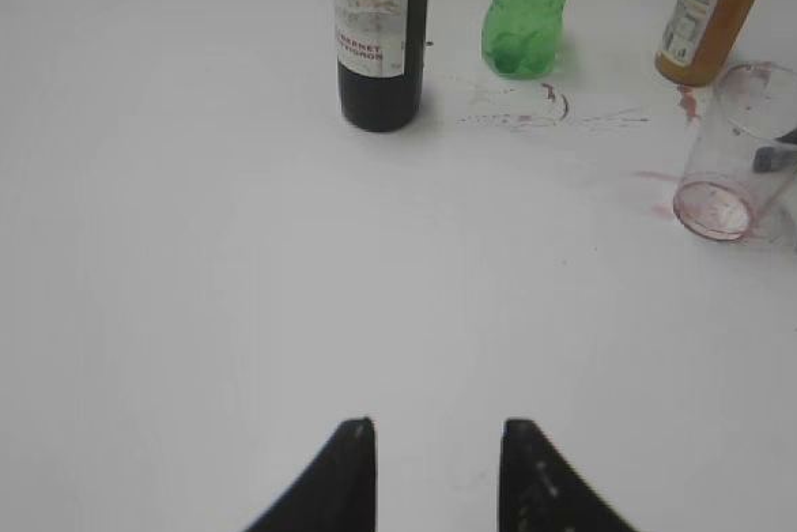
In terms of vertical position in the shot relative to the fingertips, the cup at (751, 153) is further up.
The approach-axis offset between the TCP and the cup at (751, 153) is 30.4 centimetres.
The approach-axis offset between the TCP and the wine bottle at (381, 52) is 36.7 centimetres.
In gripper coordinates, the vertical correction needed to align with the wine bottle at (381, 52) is 6.7 centimetres up.
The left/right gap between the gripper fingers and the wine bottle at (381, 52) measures 3.4 centimetres to the left.
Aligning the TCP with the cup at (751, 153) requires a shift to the right.
